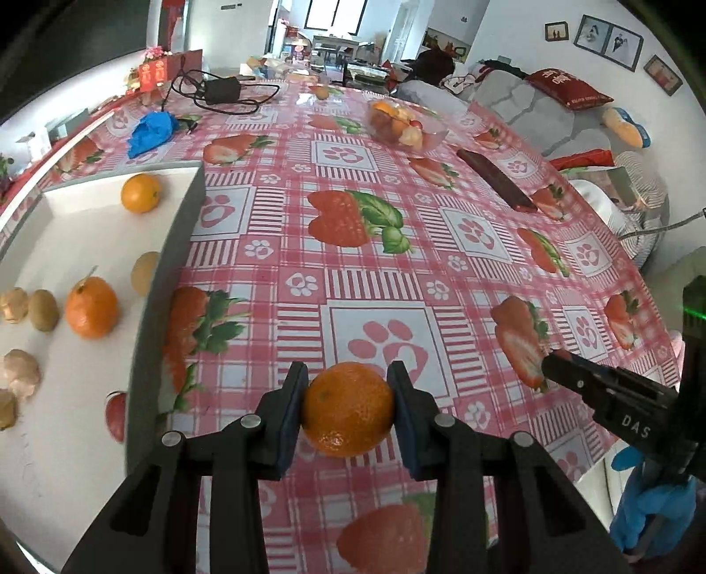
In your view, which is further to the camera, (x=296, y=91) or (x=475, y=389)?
(x=296, y=91)

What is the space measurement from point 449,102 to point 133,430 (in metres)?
2.210

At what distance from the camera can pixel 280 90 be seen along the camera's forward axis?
1.451 ft

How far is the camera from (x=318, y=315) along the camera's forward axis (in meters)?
0.158

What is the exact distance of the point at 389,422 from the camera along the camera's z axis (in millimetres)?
94

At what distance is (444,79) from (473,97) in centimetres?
39.8

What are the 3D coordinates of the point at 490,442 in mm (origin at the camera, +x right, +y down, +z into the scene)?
(45, 44, 68)

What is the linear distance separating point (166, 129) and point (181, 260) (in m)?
0.252

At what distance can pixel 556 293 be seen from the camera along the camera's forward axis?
0.235 meters

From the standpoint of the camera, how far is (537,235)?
300 mm

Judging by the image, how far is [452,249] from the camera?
22.4 cm

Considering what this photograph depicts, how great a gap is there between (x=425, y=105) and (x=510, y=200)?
1.924m

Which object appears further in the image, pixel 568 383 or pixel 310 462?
pixel 568 383

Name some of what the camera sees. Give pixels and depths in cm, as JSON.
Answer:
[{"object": "white tray", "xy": [181, 247], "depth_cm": 15.0}, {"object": "orange", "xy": [347, 409], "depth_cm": 8.8}]

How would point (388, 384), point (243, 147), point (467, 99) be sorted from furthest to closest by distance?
point (467, 99), point (243, 147), point (388, 384)

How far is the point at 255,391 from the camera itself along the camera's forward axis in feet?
0.407

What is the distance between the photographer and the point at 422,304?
0.590ft

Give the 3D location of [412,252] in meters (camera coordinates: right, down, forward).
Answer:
(0.053, -0.039, 0.208)
